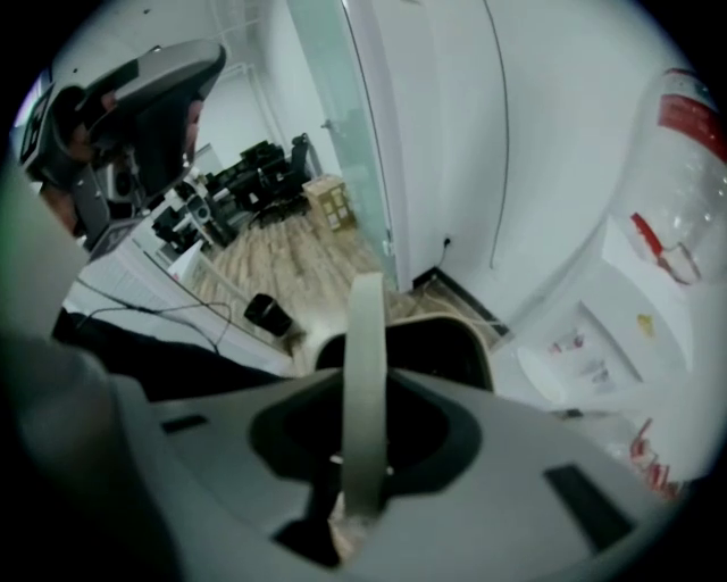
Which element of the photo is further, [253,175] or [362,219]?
[253,175]

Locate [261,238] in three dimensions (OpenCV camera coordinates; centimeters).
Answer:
(-146.9, -72.1, 217.3)

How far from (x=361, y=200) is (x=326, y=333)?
892 millimetres

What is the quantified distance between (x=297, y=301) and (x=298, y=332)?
0.28 metres

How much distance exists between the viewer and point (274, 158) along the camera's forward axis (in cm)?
215.8

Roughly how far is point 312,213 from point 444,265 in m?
1.95

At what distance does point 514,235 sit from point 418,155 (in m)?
0.47

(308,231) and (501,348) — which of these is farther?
(308,231)

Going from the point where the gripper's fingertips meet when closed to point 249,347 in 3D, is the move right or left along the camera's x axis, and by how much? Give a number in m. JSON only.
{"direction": "left", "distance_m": 0.567}

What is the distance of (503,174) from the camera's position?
0.41 m

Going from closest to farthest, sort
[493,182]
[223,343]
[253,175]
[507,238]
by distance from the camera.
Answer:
[493,182] → [507,238] → [223,343] → [253,175]

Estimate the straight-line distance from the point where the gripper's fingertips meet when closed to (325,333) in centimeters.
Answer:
104.4

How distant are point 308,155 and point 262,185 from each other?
37.53 inches

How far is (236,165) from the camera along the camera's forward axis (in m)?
1.58

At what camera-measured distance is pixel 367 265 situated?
1.37 meters

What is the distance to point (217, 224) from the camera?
7.697 feet

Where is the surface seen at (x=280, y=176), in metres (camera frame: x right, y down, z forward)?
(-1.431, -1.882, 2.410)

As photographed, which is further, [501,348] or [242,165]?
[242,165]

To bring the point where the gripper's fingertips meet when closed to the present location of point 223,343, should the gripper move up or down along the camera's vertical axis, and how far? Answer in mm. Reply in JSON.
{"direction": "down", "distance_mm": 204}

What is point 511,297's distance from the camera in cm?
62.5

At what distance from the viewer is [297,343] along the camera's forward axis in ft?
3.57

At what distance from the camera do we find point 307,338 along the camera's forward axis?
3.601ft

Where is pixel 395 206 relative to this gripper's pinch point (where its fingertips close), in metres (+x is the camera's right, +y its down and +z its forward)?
(0.134, -0.396, 0.561)

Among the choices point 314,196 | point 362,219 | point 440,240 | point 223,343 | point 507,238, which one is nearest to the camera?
point 507,238

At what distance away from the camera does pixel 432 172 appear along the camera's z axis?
614 mm

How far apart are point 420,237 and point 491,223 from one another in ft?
1.13

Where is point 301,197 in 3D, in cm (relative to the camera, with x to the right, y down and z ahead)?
(-106.2, -152.8, 257.0)
